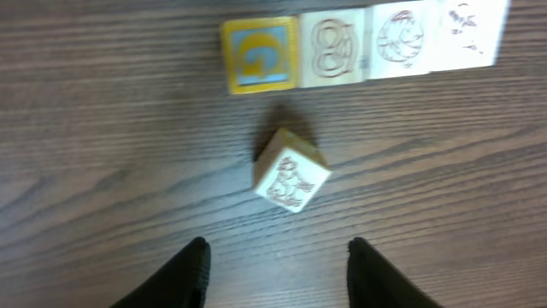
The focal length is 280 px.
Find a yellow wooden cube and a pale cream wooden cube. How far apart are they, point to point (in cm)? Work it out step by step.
Yellow wooden cube: at (259, 38), depth ≈ 11.3 cm
Pale cream wooden cube: at (291, 174), depth ≈ 14.0 cm
Gap across the image ≈ 5.9 cm
Depth gap = 14.0 − 11.3 = 2.7 cm
Total distance = √(gap across the image² + depth gap²) = √(5.9² + 2.7²) = 6.5 cm
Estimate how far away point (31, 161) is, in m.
0.157
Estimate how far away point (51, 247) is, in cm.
18.3
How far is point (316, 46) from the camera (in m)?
0.116
